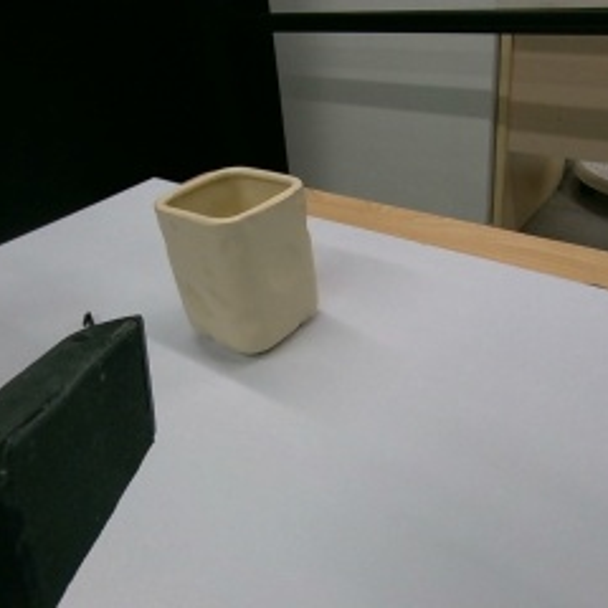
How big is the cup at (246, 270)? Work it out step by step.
True span: about 13.5 cm
Opposite edges: (221, 169), (266, 349)
Span in pixels = sqrt((266 - 221)^2 + (349 - 169)^2) = 186 px
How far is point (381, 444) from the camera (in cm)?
31.2
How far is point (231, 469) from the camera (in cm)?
30.7
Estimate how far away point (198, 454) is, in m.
0.319
